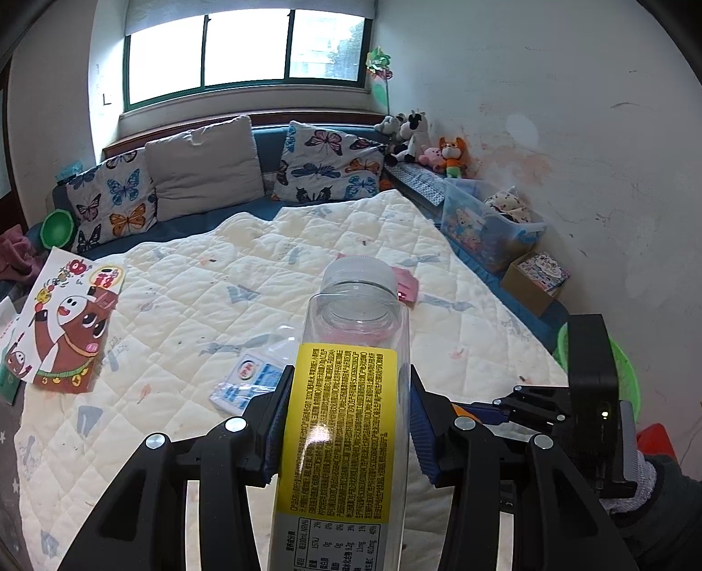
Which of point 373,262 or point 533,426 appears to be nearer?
point 373,262

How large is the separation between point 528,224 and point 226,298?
3.389 feet

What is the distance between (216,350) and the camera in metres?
0.293

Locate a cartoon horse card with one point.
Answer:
[64, 320]

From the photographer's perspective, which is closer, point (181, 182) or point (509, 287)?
point (509, 287)

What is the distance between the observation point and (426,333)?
0.348 meters

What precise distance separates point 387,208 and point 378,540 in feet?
1.992

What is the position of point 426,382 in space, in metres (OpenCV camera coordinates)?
(0.084, 0.108, 0.289)

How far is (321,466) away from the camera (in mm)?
72

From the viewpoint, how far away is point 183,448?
0.065 metres

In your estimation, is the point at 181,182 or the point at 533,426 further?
the point at 181,182

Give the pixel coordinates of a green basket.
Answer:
(623, 361)

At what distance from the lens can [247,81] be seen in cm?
170.1

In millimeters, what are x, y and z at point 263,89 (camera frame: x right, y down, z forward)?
(-664, -1529, 1683)

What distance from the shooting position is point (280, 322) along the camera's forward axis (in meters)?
0.337

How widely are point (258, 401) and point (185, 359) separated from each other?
0.253 metres

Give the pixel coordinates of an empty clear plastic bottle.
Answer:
(348,401)

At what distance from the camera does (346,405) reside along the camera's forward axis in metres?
0.087

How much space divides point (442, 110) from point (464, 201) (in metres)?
0.768

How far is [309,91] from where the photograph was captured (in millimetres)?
1826
